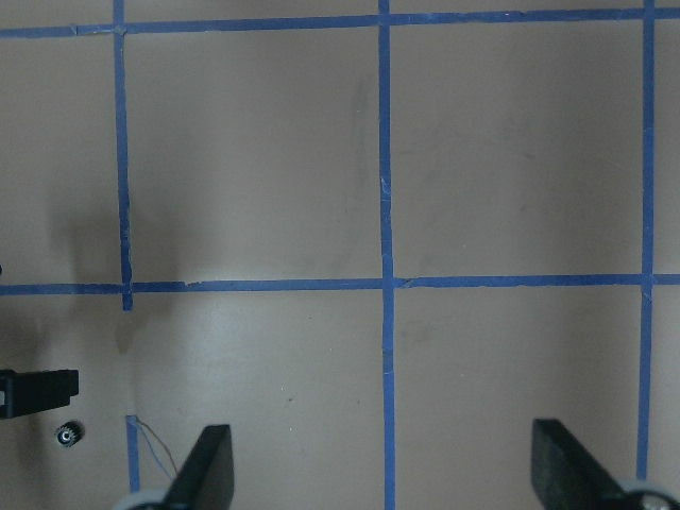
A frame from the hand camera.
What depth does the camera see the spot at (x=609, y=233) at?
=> roughly 45.2 centimetres
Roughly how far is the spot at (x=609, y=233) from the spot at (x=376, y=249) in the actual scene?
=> roughly 21.3 centimetres
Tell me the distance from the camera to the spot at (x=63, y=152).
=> roughly 46.0 centimetres
